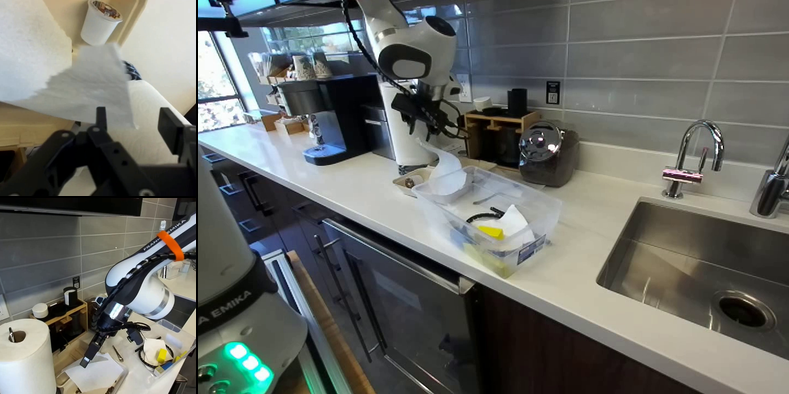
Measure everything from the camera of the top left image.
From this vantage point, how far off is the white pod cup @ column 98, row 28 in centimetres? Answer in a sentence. The camera depth at the white pod cup @ column 98, row 28 is 26.1 centimetres.
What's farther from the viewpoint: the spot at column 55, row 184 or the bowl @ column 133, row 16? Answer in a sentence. Between the spot at column 55, row 184 and the bowl @ column 133, row 16, the more distant from the lens is the bowl @ column 133, row 16.
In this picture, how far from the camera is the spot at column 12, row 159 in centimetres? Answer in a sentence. From where the picture was taken, the spot at column 12, row 159 is about 39.1 centimetres away.
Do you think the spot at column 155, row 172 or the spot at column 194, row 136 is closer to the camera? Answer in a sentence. For the spot at column 155, row 172 versus the spot at column 194, row 136, closer to the camera is the spot at column 155, row 172.
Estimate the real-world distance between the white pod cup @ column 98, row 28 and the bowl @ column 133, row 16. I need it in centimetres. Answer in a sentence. The real-world distance between the white pod cup @ column 98, row 28 and the bowl @ column 133, row 16 is approximately 5.1 centimetres.
